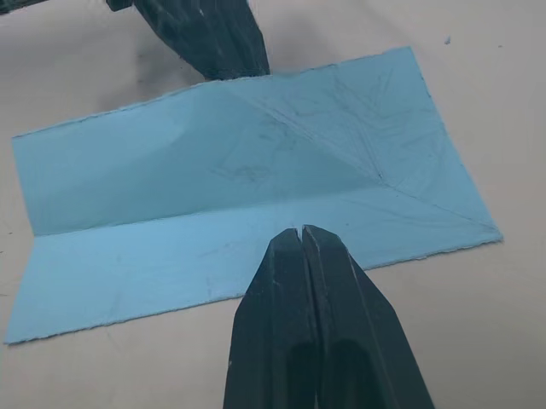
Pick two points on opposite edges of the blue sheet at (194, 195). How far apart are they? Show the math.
Real size ≈ 15.1 cm
Endpoints: (33, 230), (449, 141)
Size in pixels = √((449 - 33)² + (230 - 141)²) = 425 px
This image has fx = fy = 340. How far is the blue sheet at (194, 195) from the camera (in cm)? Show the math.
Depth = focal length · real size / size in pixels = 340 · 15.1 / 425 = 12.1 cm
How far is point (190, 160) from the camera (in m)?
0.111
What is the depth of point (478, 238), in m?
0.099
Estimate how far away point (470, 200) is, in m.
0.105
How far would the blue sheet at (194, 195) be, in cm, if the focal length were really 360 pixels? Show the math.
Depth = focal length · real size / size in pixels = 360 · 15.1 / 425 = 12.8 cm
